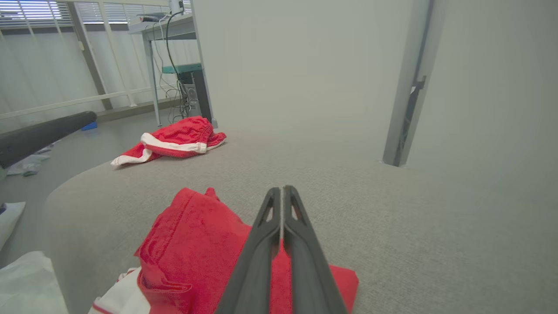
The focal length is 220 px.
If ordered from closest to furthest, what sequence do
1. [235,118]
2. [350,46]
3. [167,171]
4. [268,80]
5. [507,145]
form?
[167,171], [507,145], [350,46], [268,80], [235,118]

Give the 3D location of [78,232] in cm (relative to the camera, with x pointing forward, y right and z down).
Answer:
(30.4, -28.9, 8.3)

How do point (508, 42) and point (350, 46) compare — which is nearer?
point (508, 42)

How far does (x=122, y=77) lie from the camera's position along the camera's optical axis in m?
2.300

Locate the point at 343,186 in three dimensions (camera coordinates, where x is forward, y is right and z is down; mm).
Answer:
(328, 99, 19)

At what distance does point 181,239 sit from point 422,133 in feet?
2.120

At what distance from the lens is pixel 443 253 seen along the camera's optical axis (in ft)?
0.702

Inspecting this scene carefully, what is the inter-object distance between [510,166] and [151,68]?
7.255 feet

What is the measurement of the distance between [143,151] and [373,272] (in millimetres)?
498

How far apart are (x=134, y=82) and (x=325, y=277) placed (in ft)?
10.162

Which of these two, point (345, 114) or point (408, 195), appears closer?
point (408, 195)

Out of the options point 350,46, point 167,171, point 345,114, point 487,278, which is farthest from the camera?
point 345,114

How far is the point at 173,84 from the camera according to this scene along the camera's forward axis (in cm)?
249.2

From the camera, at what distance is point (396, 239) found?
23.3 cm

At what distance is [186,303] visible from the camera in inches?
6.65

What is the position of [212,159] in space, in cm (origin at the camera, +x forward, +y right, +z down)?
(43.8, -13.5, -3.1)

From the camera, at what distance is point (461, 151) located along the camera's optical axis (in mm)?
543

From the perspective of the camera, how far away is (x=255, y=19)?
31.02 inches

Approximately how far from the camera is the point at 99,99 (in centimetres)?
215.3

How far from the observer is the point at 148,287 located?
180 mm

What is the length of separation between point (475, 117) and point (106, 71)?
9.669 feet

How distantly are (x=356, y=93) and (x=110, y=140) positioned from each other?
77.76 inches

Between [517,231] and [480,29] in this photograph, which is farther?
[480,29]
